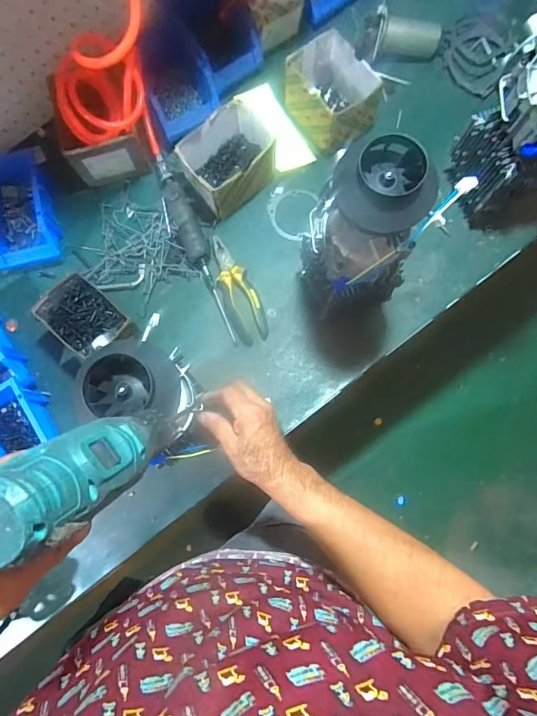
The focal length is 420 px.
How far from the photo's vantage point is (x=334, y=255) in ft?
1.77

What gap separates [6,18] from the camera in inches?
26.05

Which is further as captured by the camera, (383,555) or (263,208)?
(263,208)

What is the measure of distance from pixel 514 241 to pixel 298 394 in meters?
0.46

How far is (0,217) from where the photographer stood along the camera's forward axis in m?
0.77

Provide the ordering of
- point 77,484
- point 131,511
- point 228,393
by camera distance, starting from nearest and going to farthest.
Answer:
point 77,484 < point 228,393 < point 131,511

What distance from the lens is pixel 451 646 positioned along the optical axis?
0.32m

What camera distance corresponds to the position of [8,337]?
75.2 centimetres

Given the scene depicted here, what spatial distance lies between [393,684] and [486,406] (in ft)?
4.55

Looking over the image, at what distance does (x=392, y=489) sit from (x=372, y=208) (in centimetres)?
113.7

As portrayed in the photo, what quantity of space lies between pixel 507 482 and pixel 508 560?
0.24 meters

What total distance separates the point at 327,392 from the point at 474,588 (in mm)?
411

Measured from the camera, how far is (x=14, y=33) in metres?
0.68

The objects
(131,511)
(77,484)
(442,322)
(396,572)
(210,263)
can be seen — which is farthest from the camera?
(442,322)

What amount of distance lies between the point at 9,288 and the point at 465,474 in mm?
1387

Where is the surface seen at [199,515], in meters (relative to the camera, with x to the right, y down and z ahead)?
(-0.241, 0.547, 1.410)

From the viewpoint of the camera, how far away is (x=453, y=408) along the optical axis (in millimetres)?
1417

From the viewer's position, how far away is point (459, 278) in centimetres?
76.6

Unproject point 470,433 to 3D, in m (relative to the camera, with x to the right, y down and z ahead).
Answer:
(0.677, 0.258, 1.421)

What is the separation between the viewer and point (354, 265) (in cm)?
54.5

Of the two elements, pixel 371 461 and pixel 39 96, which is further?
pixel 371 461

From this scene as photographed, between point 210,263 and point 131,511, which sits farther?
point 210,263

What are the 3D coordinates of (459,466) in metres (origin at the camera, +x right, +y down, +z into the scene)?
(0.629, 0.362, 1.389)
